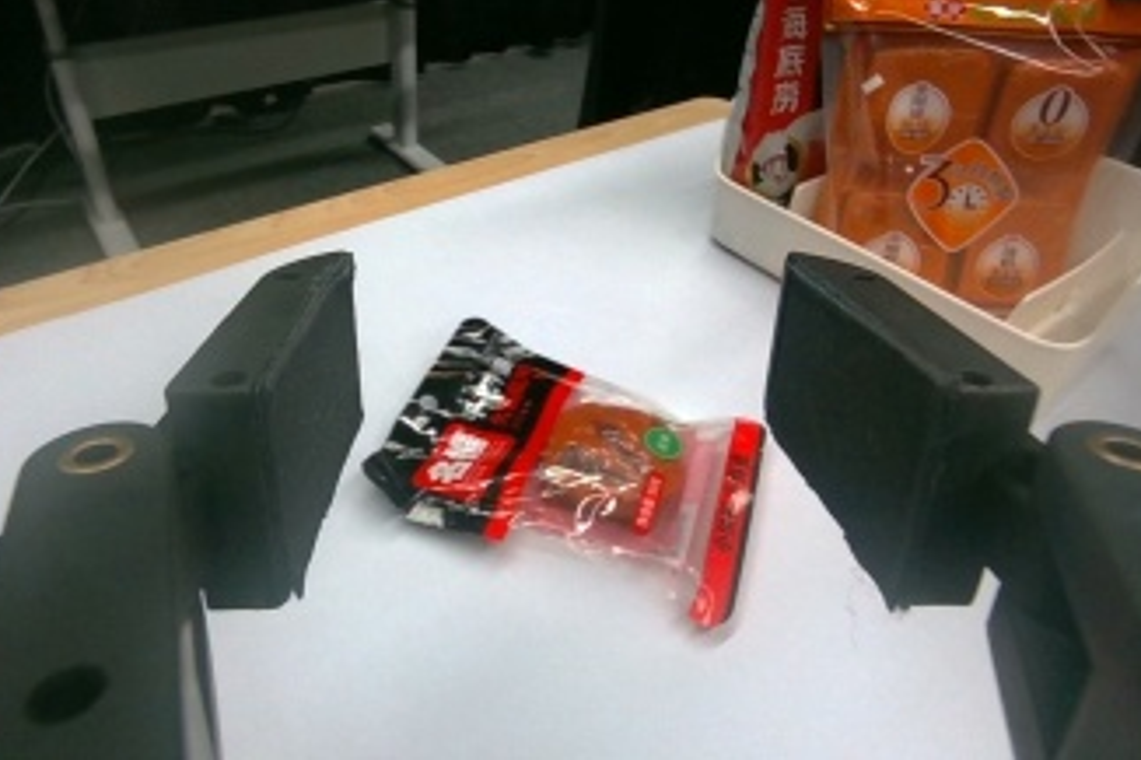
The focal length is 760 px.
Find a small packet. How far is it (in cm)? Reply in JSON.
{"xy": [523, 450], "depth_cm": 32.7}
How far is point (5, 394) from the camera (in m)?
0.351
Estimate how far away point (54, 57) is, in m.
1.417
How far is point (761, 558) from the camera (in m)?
0.308
